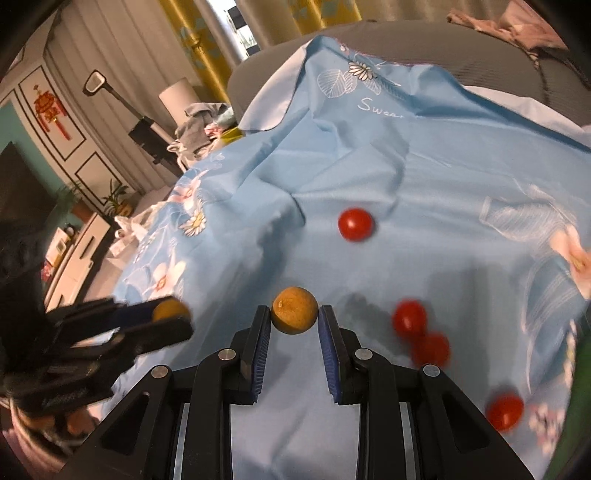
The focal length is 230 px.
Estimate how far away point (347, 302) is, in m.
0.179
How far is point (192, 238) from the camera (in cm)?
30.4
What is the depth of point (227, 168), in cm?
37.5
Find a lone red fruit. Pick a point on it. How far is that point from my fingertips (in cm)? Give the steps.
Where the fingertips would meet: pixel (296, 316), depth ≈ 12.9 cm
Lone red fruit: pixel (355, 224), depth ≈ 19.6 cm
Forward = object depth - fingertip depth = 19.6 - 12.9 = 6.7 cm
Right of the fingertips ≈ 5.3 cm
Down from the fingertips ≈ -6.2 cm
Distance = sqrt(forward^2 + right^2 + down^2) = sqrt(6.7^2 + 5.3^2 + (-6.2)^2) = 10.6 cm
